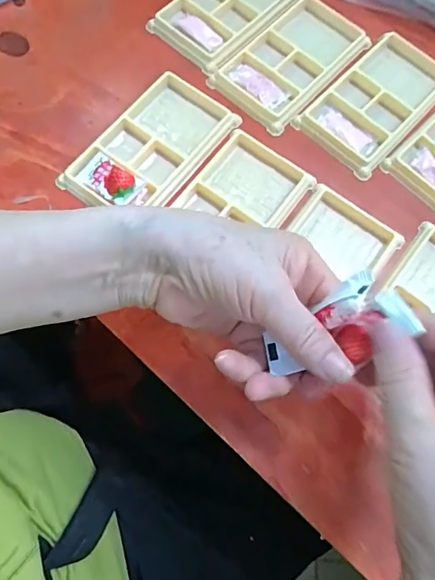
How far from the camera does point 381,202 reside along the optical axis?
0.370 m

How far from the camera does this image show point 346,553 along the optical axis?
0.955 feet

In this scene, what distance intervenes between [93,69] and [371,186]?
260 millimetres

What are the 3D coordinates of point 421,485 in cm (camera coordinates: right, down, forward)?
(8.3, 7.9, 18.7)

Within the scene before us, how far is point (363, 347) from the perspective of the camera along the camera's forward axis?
0.785 ft

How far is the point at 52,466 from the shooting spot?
1.091 feet

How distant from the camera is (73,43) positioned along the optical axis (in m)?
0.404

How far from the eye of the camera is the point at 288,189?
0.358m

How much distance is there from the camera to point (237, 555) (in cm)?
45.8

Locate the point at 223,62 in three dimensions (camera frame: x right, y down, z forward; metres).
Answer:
(0.005, -0.196, 0.389)

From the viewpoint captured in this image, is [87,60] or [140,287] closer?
[140,287]

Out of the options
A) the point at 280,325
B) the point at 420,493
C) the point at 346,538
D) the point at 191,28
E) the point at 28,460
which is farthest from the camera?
the point at 191,28

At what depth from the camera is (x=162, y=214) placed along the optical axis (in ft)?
0.777

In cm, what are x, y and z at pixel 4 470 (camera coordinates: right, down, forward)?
(-13.6, 11.5, 30.3)

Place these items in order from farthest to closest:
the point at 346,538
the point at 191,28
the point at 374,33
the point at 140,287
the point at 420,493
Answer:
the point at 374,33
the point at 191,28
the point at 346,538
the point at 140,287
the point at 420,493

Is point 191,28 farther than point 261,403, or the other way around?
point 191,28

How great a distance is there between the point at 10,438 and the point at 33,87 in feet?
0.912

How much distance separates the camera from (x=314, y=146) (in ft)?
1.252

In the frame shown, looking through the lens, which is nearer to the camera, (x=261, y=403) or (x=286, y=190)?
(x=261, y=403)

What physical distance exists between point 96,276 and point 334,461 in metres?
0.197

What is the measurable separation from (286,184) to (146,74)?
0.158 m

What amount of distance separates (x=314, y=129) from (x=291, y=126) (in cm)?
1.9

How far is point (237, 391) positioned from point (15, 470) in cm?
15.4
